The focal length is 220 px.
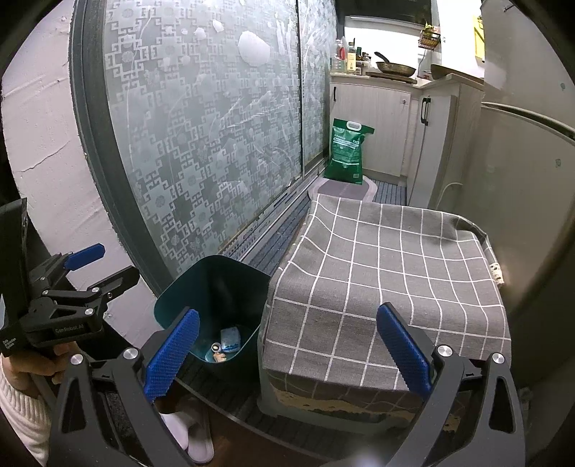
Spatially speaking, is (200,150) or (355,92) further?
(355,92)

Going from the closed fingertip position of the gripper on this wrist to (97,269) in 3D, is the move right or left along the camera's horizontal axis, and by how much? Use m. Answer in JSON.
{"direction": "left", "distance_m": 0.358}

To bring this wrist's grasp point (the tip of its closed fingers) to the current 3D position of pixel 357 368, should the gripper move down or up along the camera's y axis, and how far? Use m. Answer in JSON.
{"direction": "down", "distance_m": 0.075}

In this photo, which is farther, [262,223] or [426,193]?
[262,223]

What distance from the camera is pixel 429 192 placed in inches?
22.57

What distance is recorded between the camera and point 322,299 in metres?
0.193

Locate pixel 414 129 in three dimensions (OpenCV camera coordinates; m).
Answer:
(0.813, -0.720, 1.100)

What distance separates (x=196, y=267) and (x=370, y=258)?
0.393 metres

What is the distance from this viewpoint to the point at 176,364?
80mm

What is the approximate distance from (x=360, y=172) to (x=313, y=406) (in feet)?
4.617

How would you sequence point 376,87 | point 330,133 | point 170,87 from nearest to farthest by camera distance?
point 170,87 → point 376,87 → point 330,133

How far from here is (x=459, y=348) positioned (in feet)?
0.477

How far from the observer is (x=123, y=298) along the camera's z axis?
1.202 ft

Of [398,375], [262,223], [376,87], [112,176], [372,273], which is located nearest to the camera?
[398,375]

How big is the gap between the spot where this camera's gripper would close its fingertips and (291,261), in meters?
0.095

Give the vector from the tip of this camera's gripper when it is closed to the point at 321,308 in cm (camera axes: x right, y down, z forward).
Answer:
(3.0, 2.3, 6.1)

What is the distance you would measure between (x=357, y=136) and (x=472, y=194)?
106.6 cm

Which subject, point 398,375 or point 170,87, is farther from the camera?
point 170,87

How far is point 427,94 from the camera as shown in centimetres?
70.1

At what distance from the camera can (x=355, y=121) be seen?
1.253 m

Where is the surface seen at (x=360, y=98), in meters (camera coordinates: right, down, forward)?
(0.473, -0.924, 1.140)

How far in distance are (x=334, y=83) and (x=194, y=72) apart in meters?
1.115

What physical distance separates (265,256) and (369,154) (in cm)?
103.7

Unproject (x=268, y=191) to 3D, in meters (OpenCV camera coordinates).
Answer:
(-0.075, -0.217, 0.924)

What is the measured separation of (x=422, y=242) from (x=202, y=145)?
553 millimetres

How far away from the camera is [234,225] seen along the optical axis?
765mm

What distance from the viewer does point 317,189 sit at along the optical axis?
4.321 ft
